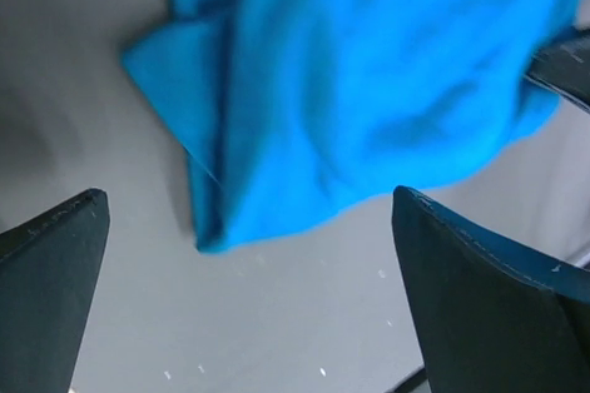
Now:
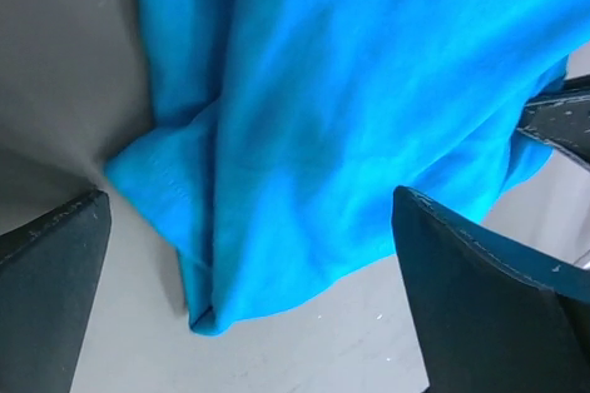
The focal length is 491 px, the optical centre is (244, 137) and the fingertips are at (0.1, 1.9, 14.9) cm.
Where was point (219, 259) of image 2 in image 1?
[229, 169]
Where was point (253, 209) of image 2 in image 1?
[262, 122]
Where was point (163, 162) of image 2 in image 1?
[178, 58]
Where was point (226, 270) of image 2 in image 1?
[235, 182]
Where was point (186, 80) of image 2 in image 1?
out of view
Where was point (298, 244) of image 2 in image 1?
[306, 162]
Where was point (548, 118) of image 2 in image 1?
[558, 66]
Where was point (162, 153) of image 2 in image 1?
[177, 49]
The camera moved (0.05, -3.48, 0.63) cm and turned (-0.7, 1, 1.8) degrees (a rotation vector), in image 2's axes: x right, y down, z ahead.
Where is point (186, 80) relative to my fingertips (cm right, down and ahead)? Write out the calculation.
Match in image 1: out of view, so can't triangulate
Estimated depth ~ 13.9 cm
Right of the camera = (x - centre x) * depth / focal length = (186 - 244) * 13.9 / 491 = -1.6 cm
Down from the camera = (y - centre y) * depth / focal length = (80 - 137) * 13.9 / 491 = -1.6 cm
Offset = (right, down, depth) - fingertips = (-1.6, -1.6, 13.9) - (0.1, 1.9, 14.9) = (-1.7, -3.5, -1.0) cm
Between the fingers? no
